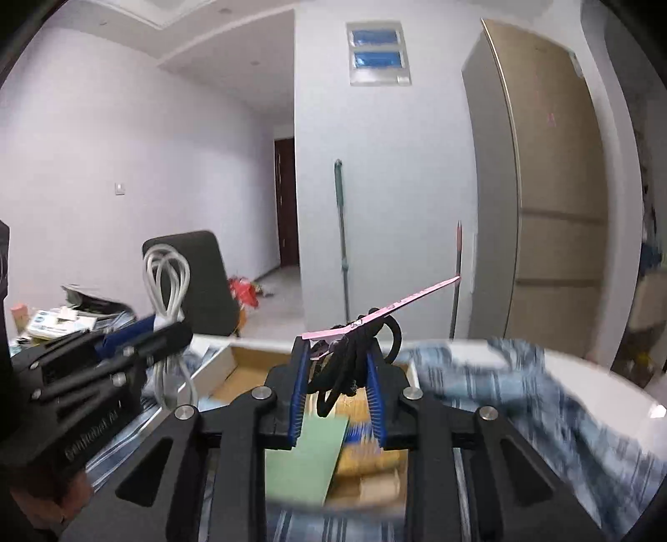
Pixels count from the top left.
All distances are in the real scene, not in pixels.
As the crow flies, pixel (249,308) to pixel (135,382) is 2635mm.
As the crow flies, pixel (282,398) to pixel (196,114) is 2825mm.
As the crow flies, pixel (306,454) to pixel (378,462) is 61mm.
